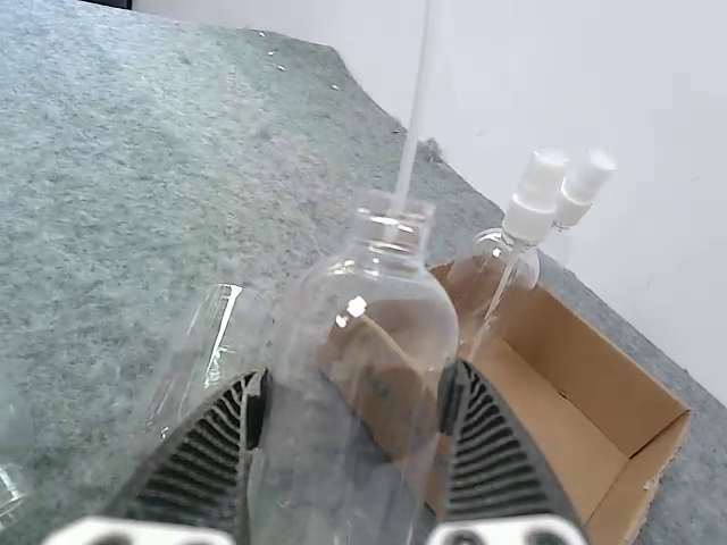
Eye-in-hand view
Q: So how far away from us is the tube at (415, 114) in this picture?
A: 0.615 metres
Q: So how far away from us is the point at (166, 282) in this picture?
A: 0.289 metres
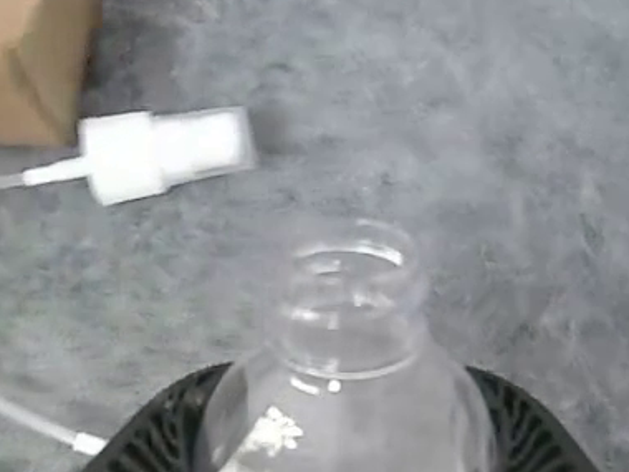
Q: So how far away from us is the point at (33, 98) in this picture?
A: 0.188 metres
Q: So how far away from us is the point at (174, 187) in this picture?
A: 0.221 metres
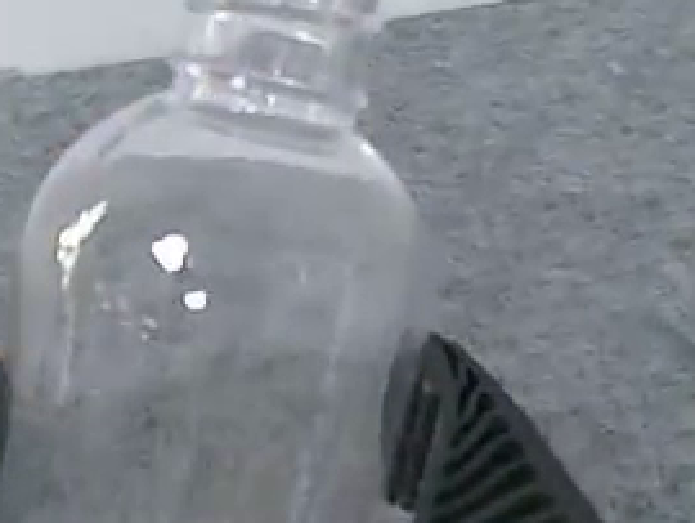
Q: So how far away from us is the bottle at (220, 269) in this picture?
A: 0.120 metres
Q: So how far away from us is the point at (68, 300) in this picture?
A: 0.119 metres
